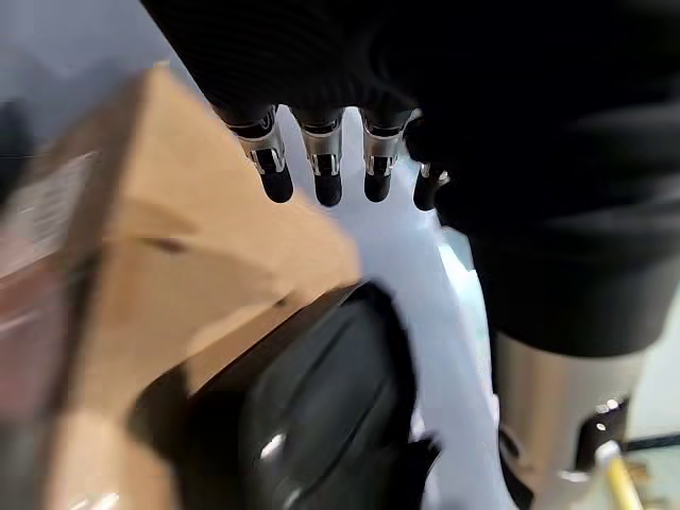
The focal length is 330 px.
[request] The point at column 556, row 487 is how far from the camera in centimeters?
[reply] 7.3
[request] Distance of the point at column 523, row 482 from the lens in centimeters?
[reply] 7.6
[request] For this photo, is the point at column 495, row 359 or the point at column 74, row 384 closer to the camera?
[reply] point at column 495, row 359
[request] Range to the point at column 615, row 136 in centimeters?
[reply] 4.3
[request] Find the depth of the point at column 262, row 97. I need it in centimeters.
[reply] 7.8
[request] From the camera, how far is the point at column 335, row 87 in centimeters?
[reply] 7.1
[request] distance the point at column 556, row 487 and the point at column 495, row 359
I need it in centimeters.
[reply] 3.2
